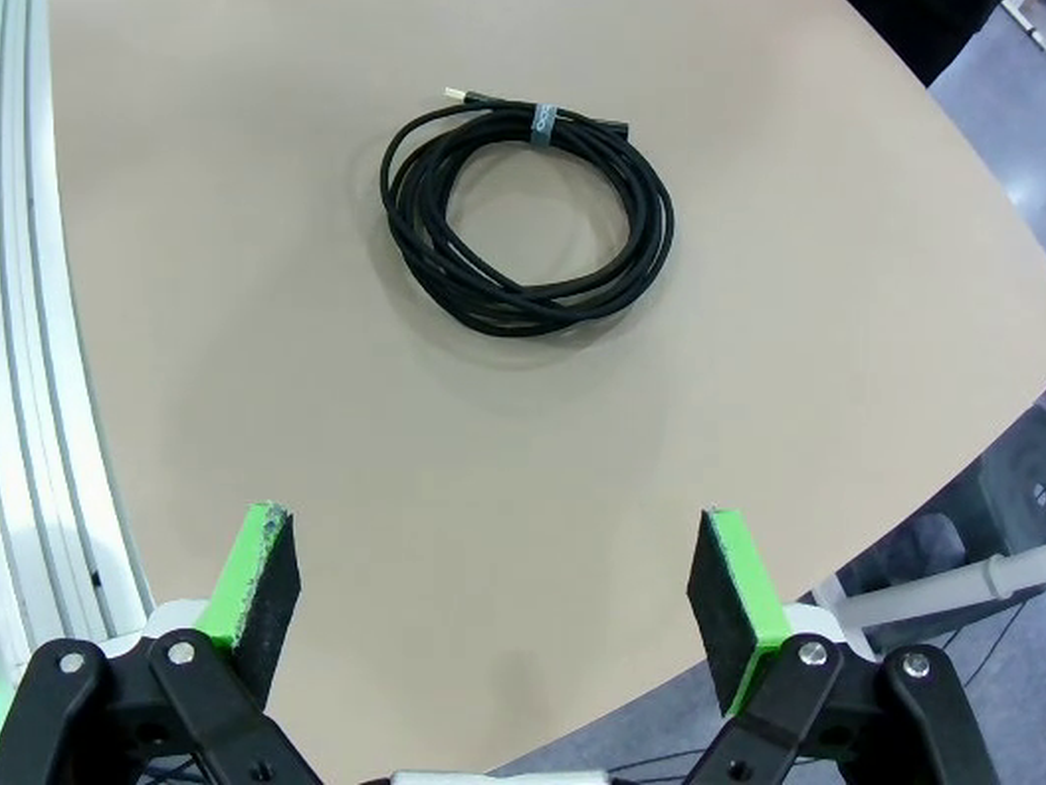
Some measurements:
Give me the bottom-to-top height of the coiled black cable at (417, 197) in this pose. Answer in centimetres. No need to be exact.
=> Approximately 2 centimetres
